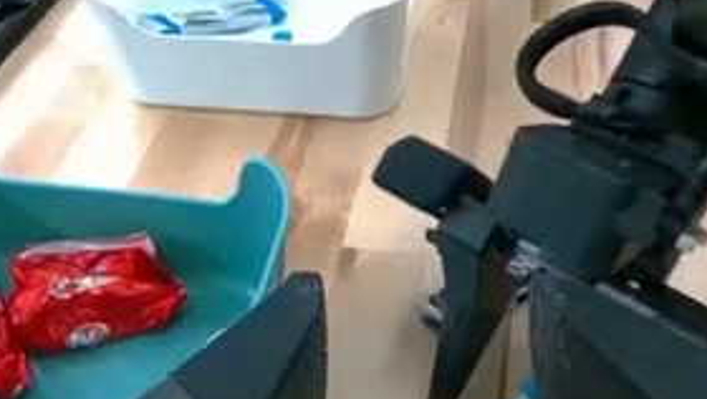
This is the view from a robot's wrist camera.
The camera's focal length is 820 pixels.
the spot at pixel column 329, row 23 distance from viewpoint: 57 cm
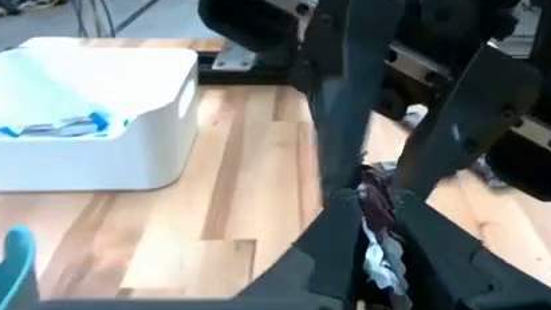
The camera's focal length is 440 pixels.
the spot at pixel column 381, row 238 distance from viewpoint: 9 cm
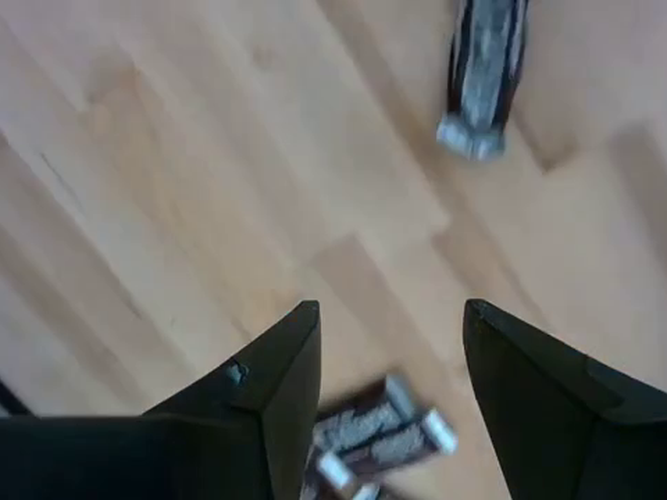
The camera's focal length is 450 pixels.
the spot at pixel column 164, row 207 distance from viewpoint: 24 cm
